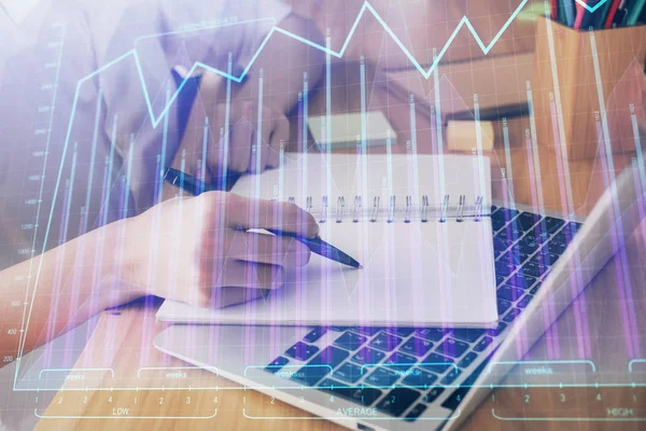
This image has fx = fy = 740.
How far from the spiral notebook at (387, 237) is the pen at (308, 241)?
approximately 4.6cm

Work out how long the pen at (308, 241) is.
approximately 13.6cm

Please tell me how long the spiral notebook is.
approximately 19.5cm

